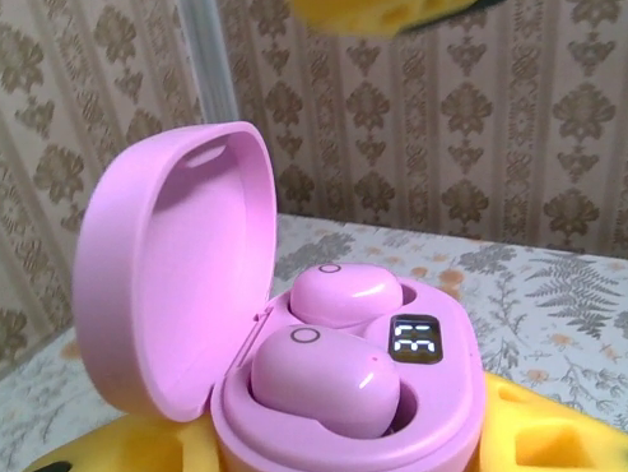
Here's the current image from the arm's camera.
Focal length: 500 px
Q1. Which of the small display at x=417, y=339 and point x=138, y=44 is the camera farther from?
A1. Point x=138, y=44

Q2. Of the pink charging case at x=176, y=280 and point x=4, y=341, which sits deeper in the scene?
A2. Point x=4, y=341

Q3. For this image, determine the depth of point x=627, y=364.
A3. 43.9 cm

Q4. Which would the camera see as farther away: point x=592, y=294 or point x=172, y=115?
A4. Point x=172, y=115

